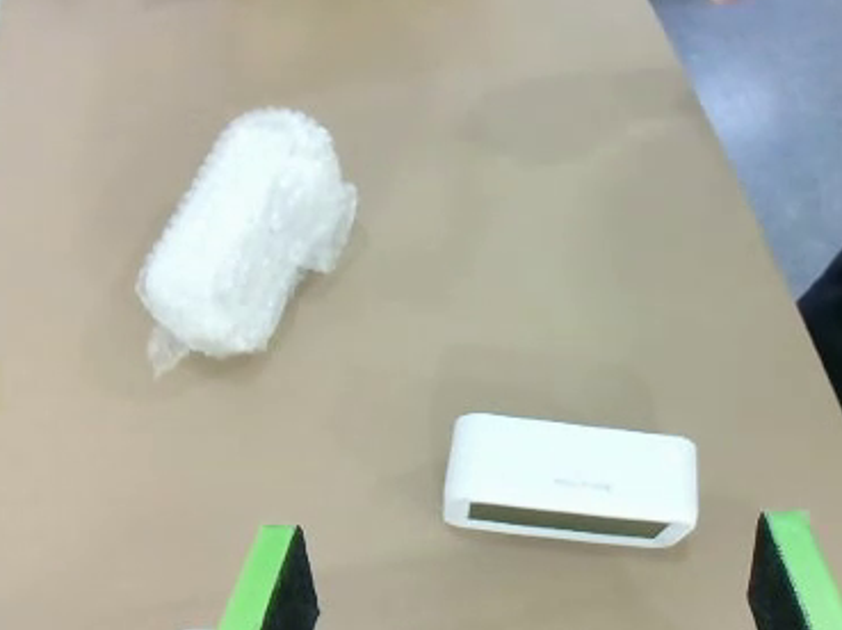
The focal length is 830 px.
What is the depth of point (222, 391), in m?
0.50
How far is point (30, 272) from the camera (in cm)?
52.7
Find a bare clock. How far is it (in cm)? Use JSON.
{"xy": [569, 480], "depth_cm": 42.3}
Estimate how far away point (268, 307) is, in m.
0.49
